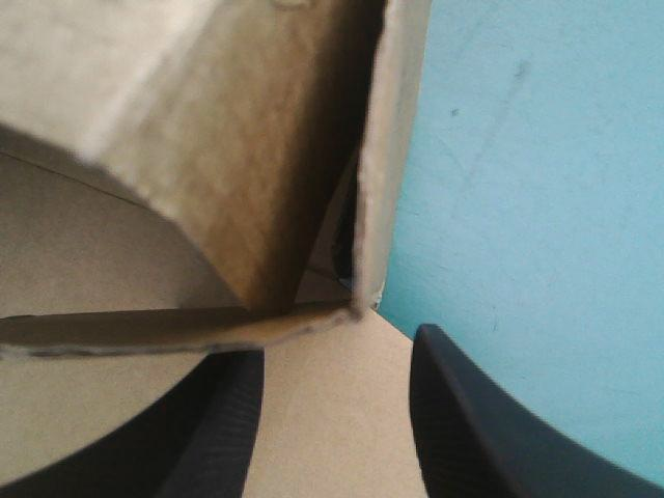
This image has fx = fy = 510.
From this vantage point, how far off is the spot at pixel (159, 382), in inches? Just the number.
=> 9.7
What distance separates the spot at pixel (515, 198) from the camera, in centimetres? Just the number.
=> 24.3
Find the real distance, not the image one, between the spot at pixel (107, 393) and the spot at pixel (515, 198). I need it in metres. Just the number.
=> 0.216
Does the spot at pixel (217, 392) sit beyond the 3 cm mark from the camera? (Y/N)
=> Y
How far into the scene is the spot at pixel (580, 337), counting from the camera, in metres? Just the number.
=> 0.233
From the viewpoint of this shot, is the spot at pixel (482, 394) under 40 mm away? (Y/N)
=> N
